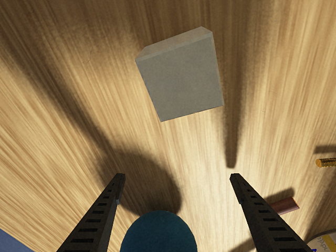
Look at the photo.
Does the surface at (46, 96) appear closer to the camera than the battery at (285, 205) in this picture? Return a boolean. true
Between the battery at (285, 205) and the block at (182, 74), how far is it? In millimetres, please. about 154 millimetres
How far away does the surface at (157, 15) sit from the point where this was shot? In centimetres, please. about 7.9 centimetres
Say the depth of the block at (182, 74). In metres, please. about 0.065 metres
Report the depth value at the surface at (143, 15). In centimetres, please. about 7.9 centimetres
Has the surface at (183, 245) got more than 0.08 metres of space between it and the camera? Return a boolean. true
